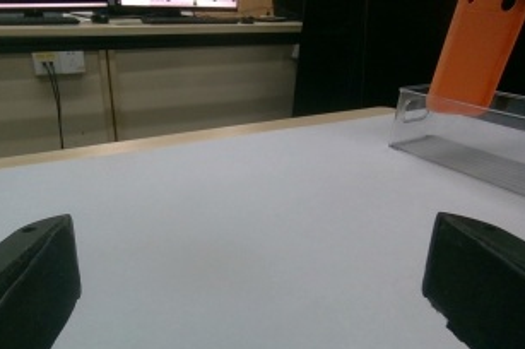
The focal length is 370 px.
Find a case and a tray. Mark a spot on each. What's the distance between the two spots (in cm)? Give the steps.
Case: at (476, 53), depth ~ 40.4 cm
Tray: at (489, 142), depth ~ 37.4 cm
Offset across the image ~ 10.3 cm
Depth offset = 40.4 - 37.4 = 3.0 cm
Distance = sqrt(offset across the image**2 + depth offset**2) = sqrt(10.3**2 + 3.0**2) = 10.7 cm
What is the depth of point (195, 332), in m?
0.20
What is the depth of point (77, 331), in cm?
20.2
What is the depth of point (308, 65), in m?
1.43
